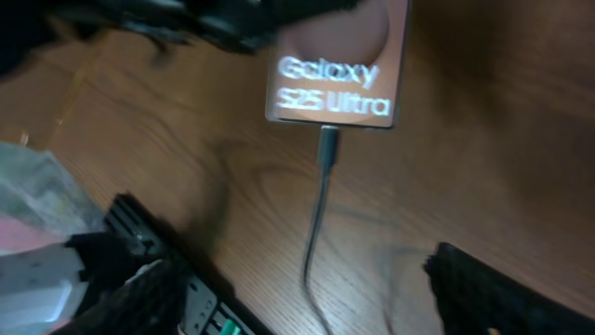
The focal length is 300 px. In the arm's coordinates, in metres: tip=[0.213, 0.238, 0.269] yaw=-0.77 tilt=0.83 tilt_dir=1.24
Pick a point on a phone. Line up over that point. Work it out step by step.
Phone: at (337, 60)
Spot straight below the gripper: (400, 265)
Gap right in the picture ~ 0.000 m
Gap up in the picture ~ 0.121 m
Picture right, in the arm's axes = (cos(yaw), sin(yaw)) = (cos(-0.77), sin(-0.77)) = (0.718, -0.696)
Picture up, in the arm's axes = (-sin(yaw), cos(yaw)) = (0.696, 0.718)
Move = gap right * picture right + gap up * picture up = 0.000 * (0.718, -0.696) + 0.121 * (0.696, 0.718) = (0.084, 0.087) m
New position = tip + move = (0.213, 0.238) + (0.084, 0.087) = (0.297, 0.325) m
Length of the move = sqrt(0.084**2 + 0.087**2) = 0.121 m
Lined up before moving (within 0.02 m)? 0.121 >= 0.02, so no
